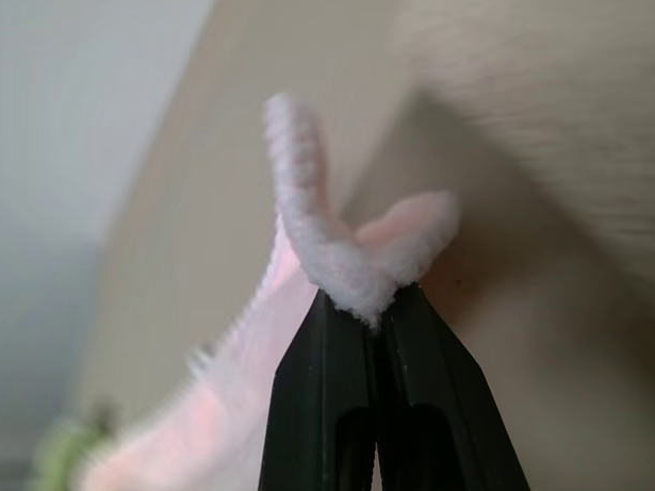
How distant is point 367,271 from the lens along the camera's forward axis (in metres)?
0.07

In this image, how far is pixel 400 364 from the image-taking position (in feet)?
0.21

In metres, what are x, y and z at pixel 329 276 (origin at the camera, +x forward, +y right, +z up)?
(0.073, 0.000, -0.005)

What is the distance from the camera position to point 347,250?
0.248 ft

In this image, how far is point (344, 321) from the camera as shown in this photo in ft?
0.23

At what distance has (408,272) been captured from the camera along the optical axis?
0.248 feet

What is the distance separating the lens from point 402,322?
68 mm

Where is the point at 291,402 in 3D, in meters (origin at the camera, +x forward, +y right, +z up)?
(0.061, -0.005, -0.023)

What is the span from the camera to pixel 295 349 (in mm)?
67

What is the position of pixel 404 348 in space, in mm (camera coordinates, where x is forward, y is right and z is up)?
(65, 12, -16)

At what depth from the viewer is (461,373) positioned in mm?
65

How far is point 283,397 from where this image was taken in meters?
0.06
